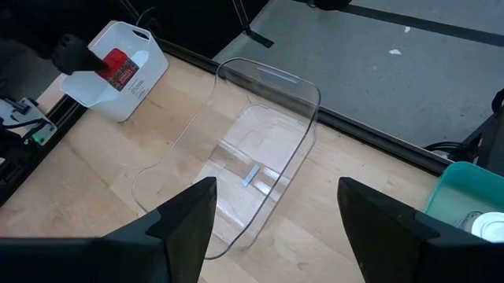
Prompt: Nudging the white cap near (487, 229) sideways with fingers on its left side in the camera's view: toward the gripper or away from the gripper?
A) away from the gripper
B) toward the gripper
Response: A

Prompt: Sweeping sideways from the photo's centre, which direction gets you to the edge without ever passing the white cap near (487, 229), left or right?
A) right
B) left
Response: B

